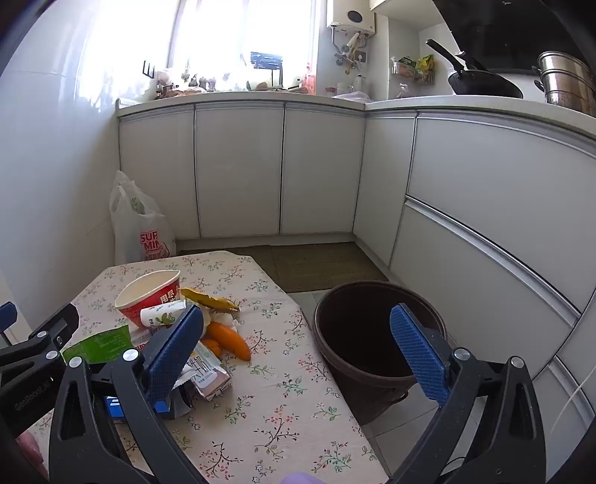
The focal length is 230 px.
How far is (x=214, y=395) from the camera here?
0.26 metres

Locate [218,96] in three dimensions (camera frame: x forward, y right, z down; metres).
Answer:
(0.816, -0.349, -0.645)

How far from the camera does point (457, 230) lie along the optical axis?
561 mm

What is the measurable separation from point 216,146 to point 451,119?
0.93m

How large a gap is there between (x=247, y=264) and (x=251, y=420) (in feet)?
1.34

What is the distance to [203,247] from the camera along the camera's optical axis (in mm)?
1135

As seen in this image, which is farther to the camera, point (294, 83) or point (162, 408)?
point (294, 83)

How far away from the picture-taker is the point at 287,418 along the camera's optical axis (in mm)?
243

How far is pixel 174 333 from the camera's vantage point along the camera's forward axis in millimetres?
79

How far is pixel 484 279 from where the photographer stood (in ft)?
1.50

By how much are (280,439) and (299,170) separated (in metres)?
1.04

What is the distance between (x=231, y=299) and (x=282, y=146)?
779mm

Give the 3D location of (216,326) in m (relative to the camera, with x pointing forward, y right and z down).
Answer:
(0.350, -0.135, 0.139)

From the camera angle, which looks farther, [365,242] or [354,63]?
[354,63]

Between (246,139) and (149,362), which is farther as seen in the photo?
(246,139)

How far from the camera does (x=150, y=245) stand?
0.85m

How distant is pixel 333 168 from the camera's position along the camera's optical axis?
1092 millimetres

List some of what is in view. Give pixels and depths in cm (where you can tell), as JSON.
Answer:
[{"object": "brown mat", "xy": [317, 264], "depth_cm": 110.8}, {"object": "wok", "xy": [481, 84]}, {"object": "dark brown bin", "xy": [373, 335], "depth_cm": 53.3}]
